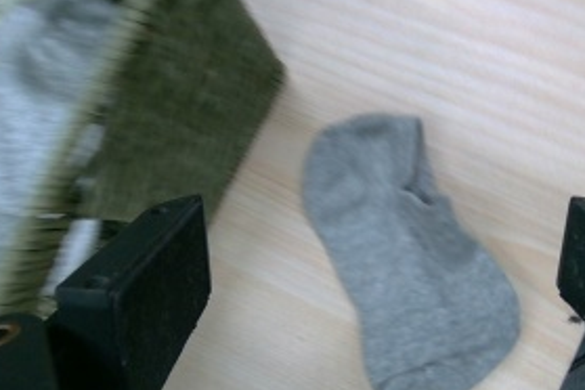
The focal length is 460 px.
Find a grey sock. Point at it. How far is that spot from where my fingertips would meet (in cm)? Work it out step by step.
Where the fingertips would meet: pixel (381, 219), depth ≈ 11.2 cm
Grey sock: pixel (428, 286), depth ≈ 22.2 cm
Forward = object depth - fingertip depth = 22.2 - 11.2 = 11.0 cm
Right of the fingertips ≈ 3.2 cm
Down from the fingertips ≈ 3.9 cm
Total distance = sqrt(forward^2 + right^2 + down^2) = sqrt(11.0^2 + 3.2^2 + 3.9^2) = 12.1 cm
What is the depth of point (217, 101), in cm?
18.2
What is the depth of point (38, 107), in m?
0.189
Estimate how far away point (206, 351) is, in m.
0.237
